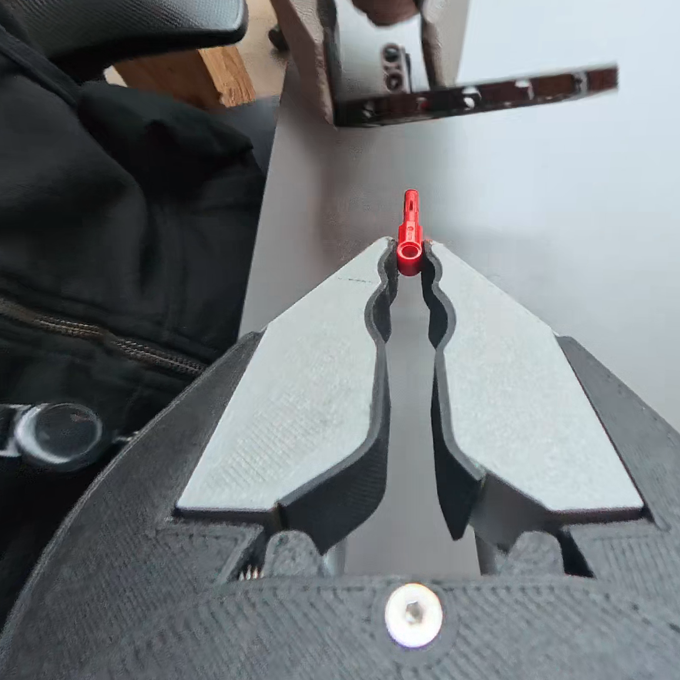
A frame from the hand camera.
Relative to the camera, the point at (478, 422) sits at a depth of 7.6 cm.
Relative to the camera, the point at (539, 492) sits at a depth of 6.5 cm.
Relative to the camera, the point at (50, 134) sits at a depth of 23.1 cm.
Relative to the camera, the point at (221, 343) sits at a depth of 24.5 cm.
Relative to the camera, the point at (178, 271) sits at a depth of 25.0 cm.
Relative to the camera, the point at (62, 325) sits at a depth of 22.8 cm.
